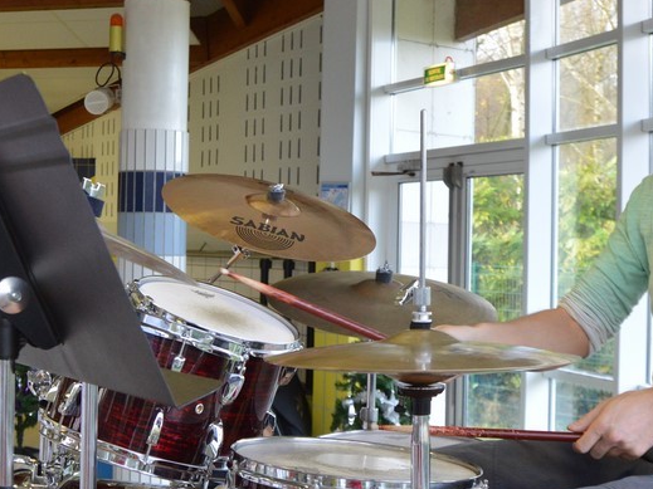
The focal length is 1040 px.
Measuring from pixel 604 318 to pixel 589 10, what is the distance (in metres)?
3.26

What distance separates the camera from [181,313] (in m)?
2.47

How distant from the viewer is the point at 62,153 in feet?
4.33

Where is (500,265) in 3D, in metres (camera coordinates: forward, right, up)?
(5.94, 0.99, -0.12)

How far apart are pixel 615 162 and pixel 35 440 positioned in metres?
4.87

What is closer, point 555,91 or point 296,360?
point 296,360

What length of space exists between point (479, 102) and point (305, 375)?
2.01 m

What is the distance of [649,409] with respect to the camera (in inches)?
67.9

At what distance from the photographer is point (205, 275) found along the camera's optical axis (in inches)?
394

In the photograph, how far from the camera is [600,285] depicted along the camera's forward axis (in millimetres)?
2209

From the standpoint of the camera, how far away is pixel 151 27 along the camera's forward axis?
665 cm

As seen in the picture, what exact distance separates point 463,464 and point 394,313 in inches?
28.2

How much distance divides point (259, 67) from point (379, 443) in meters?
7.24

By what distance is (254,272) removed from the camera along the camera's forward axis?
870cm

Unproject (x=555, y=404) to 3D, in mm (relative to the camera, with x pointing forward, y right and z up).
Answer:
(5515, 1212, -846)

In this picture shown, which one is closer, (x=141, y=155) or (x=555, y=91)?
(x=555, y=91)

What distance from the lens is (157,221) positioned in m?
6.64

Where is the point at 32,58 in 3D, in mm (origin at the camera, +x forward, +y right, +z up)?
(10672, -3004, 1901)

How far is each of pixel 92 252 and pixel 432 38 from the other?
18.5 feet

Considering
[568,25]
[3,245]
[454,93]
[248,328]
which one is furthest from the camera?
[454,93]

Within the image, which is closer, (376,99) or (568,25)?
(568,25)

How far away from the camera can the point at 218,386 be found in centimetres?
239

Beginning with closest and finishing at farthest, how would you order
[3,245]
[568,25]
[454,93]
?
1. [3,245]
2. [568,25]
3. [454,93]
